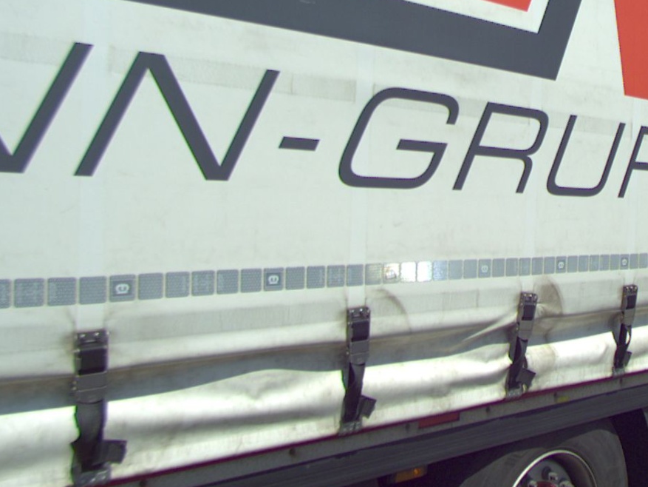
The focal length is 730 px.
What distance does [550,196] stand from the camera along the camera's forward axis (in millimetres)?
1922

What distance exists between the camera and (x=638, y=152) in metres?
2.33

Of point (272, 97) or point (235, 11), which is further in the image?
point (272, 97)

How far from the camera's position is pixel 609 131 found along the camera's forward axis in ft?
7.55

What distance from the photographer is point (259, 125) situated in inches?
62.0

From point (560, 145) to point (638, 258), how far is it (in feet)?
3.03

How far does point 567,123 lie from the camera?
2.09m

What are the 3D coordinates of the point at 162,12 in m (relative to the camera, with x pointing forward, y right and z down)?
(1.52, -0.31, -0.44)

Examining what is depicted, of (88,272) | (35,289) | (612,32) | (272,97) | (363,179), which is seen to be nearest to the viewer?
(35,289)

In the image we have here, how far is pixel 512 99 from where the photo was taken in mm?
1764

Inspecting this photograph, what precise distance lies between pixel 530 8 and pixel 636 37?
26.9 inches

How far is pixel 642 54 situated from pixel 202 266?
5.52 feet

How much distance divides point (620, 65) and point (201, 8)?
1.19m

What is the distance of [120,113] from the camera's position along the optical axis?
1526 mm

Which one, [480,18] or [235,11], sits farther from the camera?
[480,18]

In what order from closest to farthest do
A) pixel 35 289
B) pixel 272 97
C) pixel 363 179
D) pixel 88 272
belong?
pixel 35 289 < pixel 88 272 < pixel 272 97 < pixel 363 179

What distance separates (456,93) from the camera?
170 centimetres

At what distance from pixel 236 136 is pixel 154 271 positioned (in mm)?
330

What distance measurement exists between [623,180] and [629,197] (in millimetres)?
113

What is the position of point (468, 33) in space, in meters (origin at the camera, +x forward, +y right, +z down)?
(1.77, 0.36, -0.50)

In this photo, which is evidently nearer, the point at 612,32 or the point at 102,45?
the point at 102,45

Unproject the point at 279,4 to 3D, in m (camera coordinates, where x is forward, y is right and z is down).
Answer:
(1.55, -0.09, -0.48)

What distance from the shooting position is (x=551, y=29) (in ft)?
6.25
